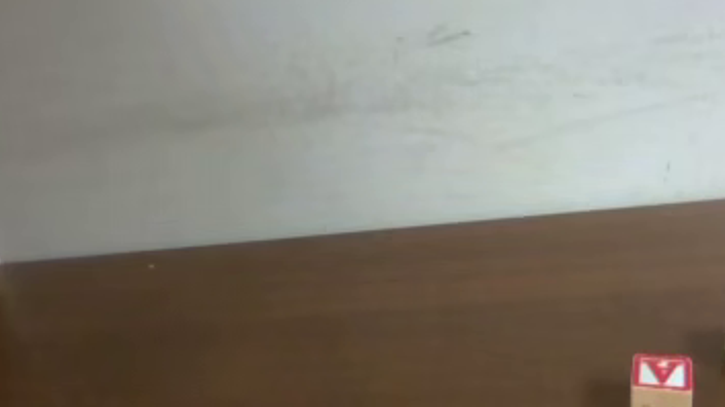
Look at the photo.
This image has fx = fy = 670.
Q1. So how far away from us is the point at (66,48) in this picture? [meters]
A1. Looks like 0.641 m.

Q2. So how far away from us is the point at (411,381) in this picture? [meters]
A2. Looks like 0.422 m.

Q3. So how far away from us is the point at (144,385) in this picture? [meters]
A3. Looks like 0.471 m.

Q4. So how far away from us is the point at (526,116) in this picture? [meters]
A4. Looks like 0.594 m.

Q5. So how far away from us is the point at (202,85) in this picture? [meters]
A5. Looks like 0.633 m.

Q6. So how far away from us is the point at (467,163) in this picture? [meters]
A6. Looks like 0.619 m.

